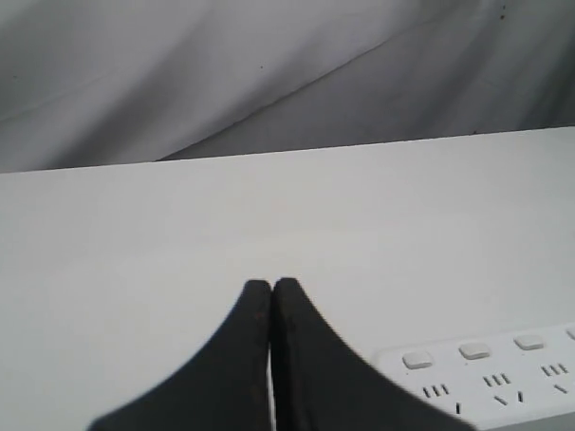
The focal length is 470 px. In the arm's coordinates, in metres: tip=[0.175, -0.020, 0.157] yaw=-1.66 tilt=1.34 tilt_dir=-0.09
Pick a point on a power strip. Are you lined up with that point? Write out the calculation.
Power strip: at (499, 380)
Where the gripper would land if lowered straight down: below the picture
Error right in the picture ≈ 0.139 m
Error up in the picture ≈ 0.101 m
Picture right, in the arm's axes = (cos(yaw), sin(yaw)) = (cos(-1.66), sin(-1.66)) = (-0.089, -0.996)
Picture up, in the arm's axes = (-sin(yaw), cos(yaw)) = (0.996, -0.089)
Move = error right · picture right + error up · picture up = 0.139 · (-0.089, -0.996) + 0.101 · (0.996, -0.089) = (0.088, -0.147) m
New position = tip + move = (0.175, -0.020) + (0.088, -0.147) = (0.263, -0.167) m
Length of the move = √(0.088² + (-0.147)²) = 0.171 m
Lined up (within 0.02 m)? 0.171 ≥ 0.02, so no
